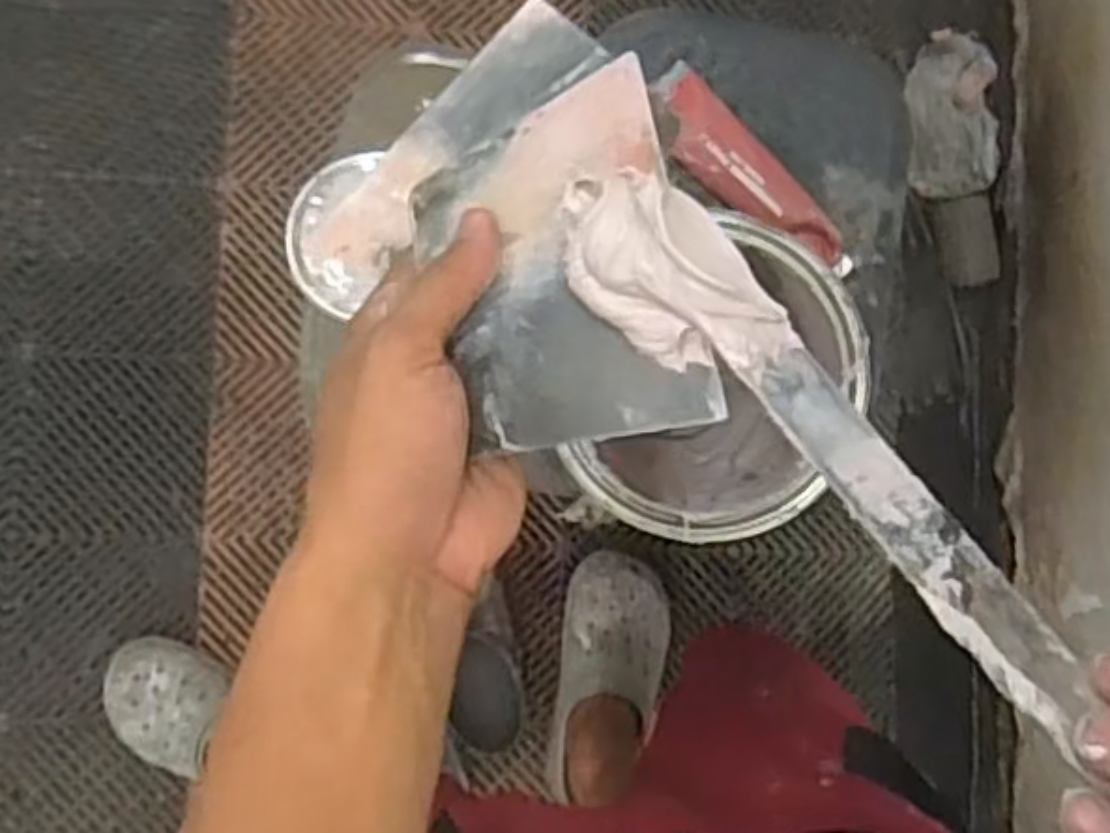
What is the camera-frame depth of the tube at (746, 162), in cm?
80.6
